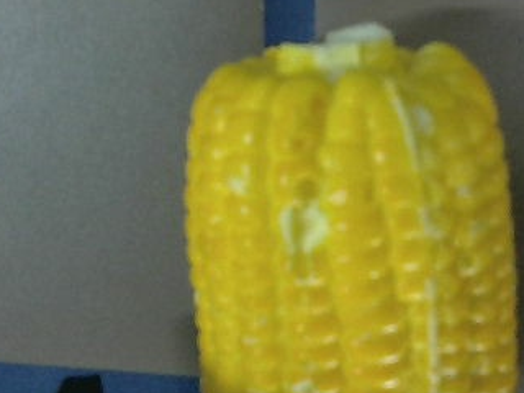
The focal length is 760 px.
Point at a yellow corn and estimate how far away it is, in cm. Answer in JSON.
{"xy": [352, 248], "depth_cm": 10.5}
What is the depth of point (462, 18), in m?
0.14
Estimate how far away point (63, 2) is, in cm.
15.3
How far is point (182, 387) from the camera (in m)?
0.16
